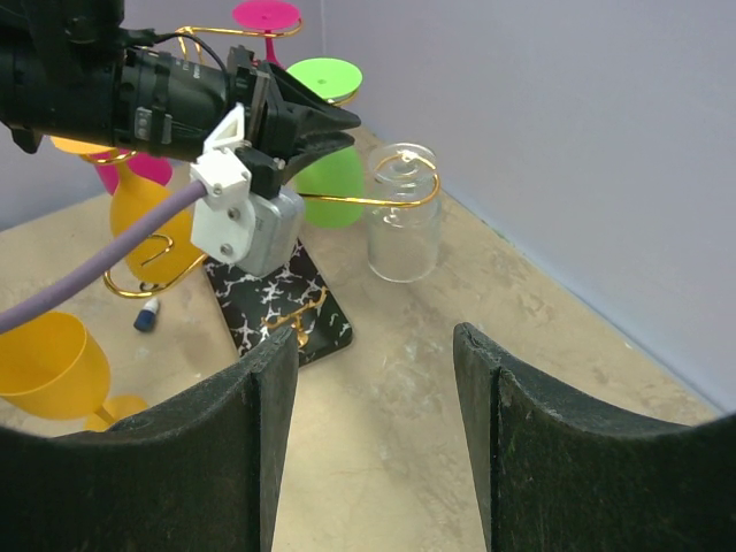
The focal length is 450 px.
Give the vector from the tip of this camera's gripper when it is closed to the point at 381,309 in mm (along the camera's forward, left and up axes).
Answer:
(467, -8, -22)

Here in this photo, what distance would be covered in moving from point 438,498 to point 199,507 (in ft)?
1.482

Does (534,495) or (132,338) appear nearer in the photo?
(534,495)

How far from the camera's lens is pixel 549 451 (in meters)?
0.067

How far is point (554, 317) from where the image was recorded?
0.614 meters

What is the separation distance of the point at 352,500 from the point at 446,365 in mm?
193

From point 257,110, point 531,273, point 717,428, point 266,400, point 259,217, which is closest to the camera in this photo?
point 717,428

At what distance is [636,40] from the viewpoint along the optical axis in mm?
450

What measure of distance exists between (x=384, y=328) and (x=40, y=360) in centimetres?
37.4

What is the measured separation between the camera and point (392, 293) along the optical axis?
63.5 cm

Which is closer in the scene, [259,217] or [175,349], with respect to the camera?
[259,217]

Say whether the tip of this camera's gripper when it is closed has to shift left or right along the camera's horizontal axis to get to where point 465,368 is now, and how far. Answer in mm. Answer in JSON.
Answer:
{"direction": "right", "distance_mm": 27}

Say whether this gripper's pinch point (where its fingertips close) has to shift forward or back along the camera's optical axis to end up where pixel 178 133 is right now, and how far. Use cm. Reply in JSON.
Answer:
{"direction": "forward", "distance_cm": 9.6}

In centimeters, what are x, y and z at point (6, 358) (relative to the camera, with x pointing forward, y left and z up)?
(39.7, 32.9, -6.8)

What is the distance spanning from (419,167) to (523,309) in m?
0.340

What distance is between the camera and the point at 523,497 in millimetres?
80

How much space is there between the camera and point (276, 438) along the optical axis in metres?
0.117

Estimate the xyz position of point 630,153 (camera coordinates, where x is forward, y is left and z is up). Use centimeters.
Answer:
(50.6, -28.9, 14.5)

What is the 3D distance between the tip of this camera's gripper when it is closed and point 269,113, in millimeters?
148

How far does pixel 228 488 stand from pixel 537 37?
0.601 meters

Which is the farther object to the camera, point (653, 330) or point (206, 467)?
point (653, 330)

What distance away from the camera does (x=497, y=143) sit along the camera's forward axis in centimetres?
65.6

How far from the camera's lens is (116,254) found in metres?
0.164

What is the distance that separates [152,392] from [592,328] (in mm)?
568

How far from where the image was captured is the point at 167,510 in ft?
0.200

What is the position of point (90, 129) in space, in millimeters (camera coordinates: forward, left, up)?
(232, 149, 80)

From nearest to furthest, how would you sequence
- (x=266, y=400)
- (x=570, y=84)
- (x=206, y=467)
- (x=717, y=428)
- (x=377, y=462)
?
(x=717, y=428)
(x=206, y=467)
(x=266, y=400)
(x=377, y=462)
(x=570, y=84)
